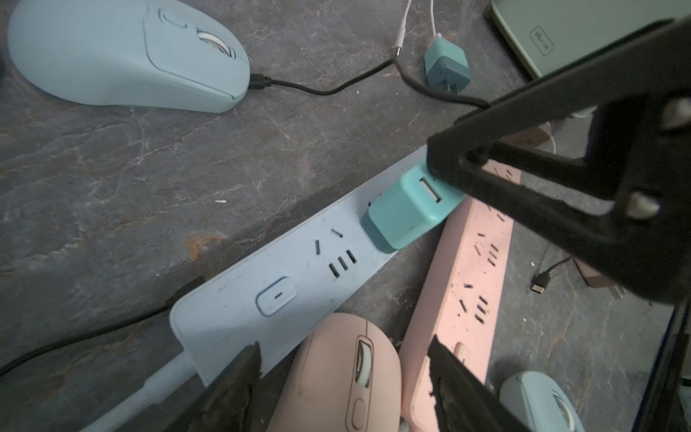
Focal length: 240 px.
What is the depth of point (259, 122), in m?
0.17
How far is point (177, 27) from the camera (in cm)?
12.9
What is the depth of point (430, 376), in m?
0.09
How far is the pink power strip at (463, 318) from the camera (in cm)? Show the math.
Actual size ≈ 5.3 cm
Edges: (414, 309), (495, 324)
Size in pixels = √((495 − 414)² + (324 − 309)²) = 82 px
Depth = focal length × actual size ÷ size in pixels = 240 × 5.3 ÷ 82 = 15.5 cm
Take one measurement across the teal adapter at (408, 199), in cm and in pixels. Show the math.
Actual size ≈ 2.4 cm
Edges: (394, 184), (434, 227)
Size in pixels = √((434 − 394)² + (227 − 184)²) = 59 px
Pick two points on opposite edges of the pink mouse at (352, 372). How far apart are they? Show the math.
Actual size ≈ 5.8 cm
Edges: (289, 372), (401, 372)
Size in pixels = 401 − 289 = 112 px
